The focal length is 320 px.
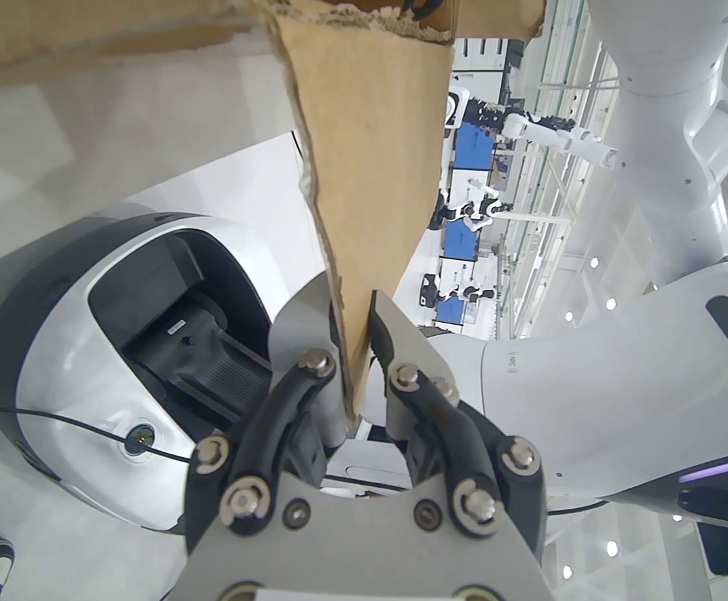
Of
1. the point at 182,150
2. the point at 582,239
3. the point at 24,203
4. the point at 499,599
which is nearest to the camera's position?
the point at 499,599

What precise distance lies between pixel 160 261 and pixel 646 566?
607.1cm

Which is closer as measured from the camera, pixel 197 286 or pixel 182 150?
pixel 182 150

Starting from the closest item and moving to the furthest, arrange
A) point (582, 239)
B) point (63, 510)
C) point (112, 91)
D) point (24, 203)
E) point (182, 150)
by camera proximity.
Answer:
point (24, 203), point (112, 91), point (182, 150), point (63, 510), point (582, 239)

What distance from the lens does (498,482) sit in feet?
0.223

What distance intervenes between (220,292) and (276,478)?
73.5cm

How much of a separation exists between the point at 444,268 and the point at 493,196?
1649 millimetres

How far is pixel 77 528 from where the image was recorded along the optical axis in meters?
0.691

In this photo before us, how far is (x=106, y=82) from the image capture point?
0.517 feet

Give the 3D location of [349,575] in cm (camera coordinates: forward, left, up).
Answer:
(5.2, 0.3, -4.7)

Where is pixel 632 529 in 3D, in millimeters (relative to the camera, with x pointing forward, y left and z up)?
(4050, -3739, -3205)

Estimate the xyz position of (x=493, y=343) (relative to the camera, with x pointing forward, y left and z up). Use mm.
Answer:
(473, -195, -65)

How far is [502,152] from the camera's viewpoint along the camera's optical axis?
17.442 ft

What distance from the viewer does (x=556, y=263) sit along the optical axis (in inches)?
249.25

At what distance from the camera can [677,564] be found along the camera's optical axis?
3188mm

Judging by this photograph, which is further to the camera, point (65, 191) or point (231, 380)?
point (231, 380)

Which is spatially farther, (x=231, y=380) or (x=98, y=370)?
(x=231, y=380)

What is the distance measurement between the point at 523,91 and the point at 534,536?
7600mm

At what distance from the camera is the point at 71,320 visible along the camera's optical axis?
0.426 m

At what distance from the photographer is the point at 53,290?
17.13 inches

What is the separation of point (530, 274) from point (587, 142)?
541.3cm

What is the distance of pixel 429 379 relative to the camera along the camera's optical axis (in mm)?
89

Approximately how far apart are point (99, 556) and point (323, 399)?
111.8 centimetres
